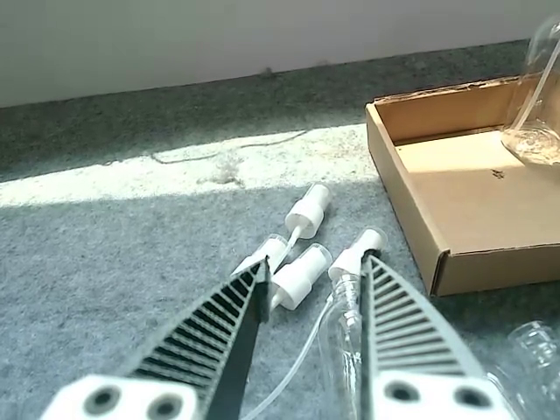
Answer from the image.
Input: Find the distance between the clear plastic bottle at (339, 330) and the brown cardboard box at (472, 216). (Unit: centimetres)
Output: 12.1
